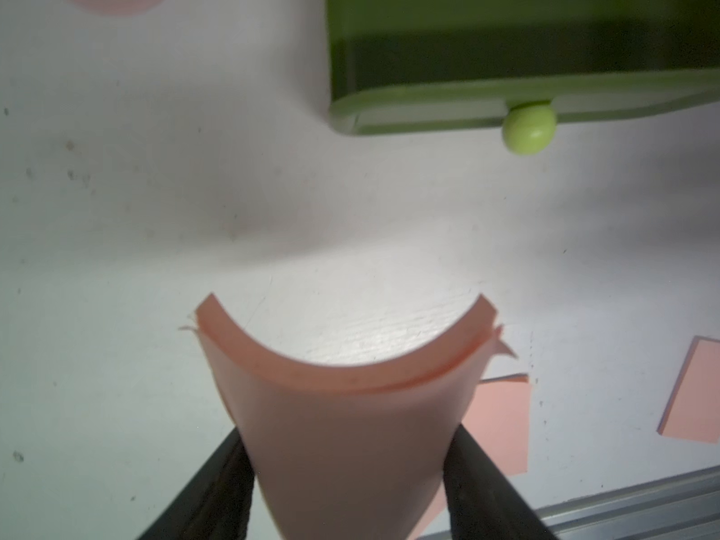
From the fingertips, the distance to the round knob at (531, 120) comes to 5.8 in.
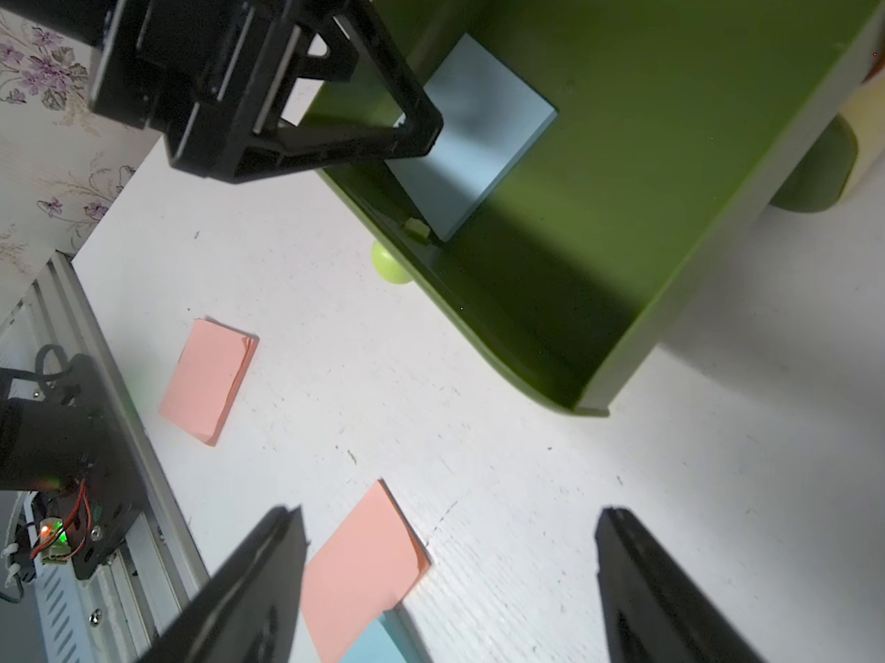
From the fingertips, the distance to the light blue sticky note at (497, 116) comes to 7.0 in.
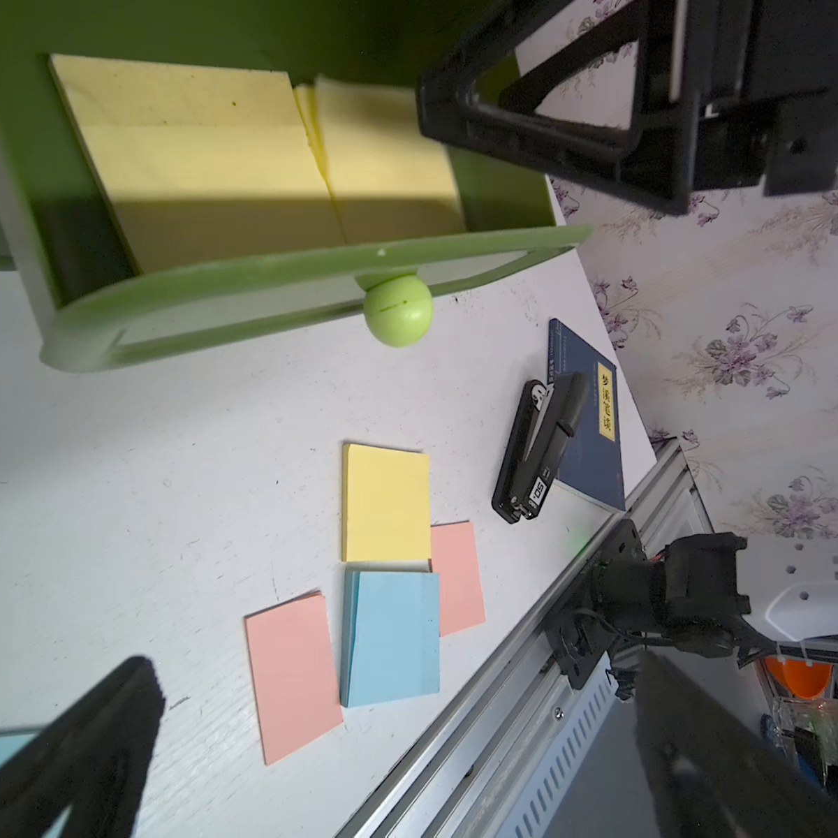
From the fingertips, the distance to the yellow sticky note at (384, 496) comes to 10.2 in.
